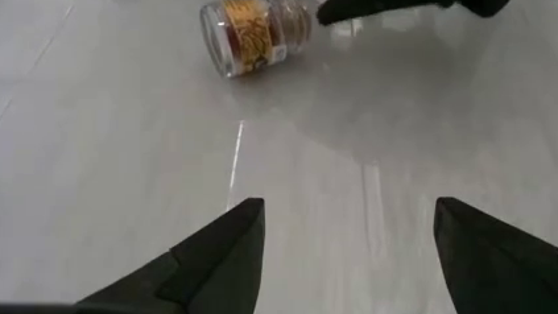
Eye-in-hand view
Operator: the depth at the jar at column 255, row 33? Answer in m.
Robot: Approx. 0.229m
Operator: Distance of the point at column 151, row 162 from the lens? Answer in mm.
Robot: Approx. 218mm
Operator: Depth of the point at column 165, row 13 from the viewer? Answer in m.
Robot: Approx. 0.294m
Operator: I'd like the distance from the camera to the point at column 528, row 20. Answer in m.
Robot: Approx. 0.290m
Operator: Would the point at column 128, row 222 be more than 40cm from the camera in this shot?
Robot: No
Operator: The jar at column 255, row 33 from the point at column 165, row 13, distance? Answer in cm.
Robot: Approx. 9.7cm
